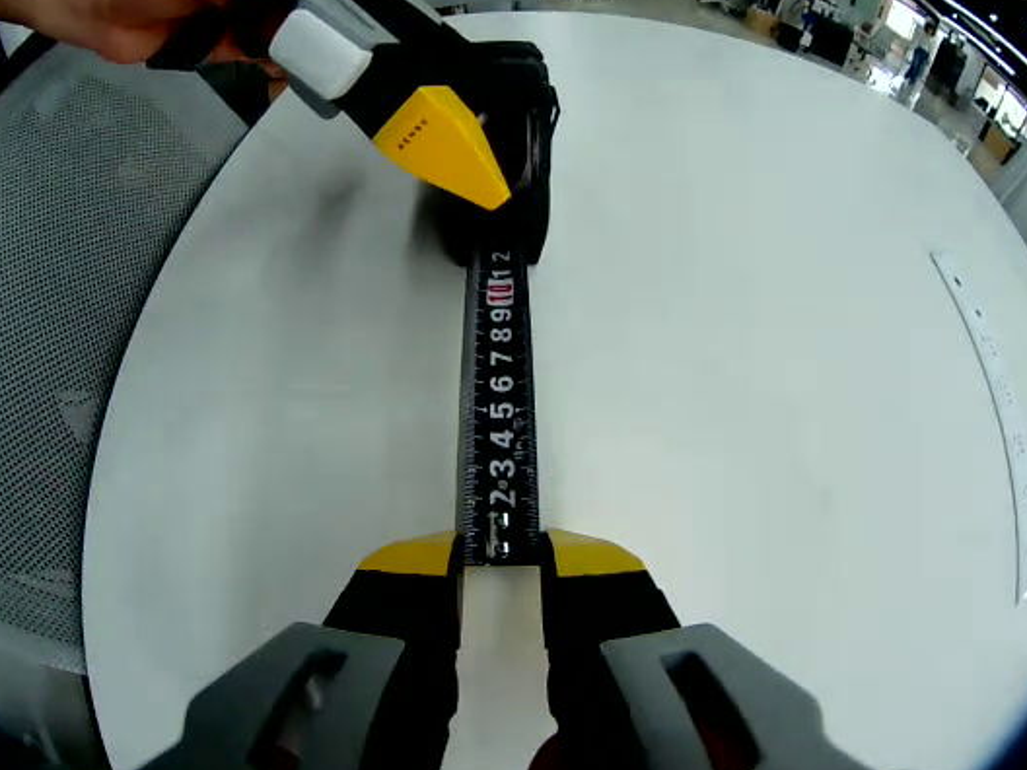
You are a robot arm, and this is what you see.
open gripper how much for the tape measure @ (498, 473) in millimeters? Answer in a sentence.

For the tape measure @ (498, 473), the width is 23 millimeters.

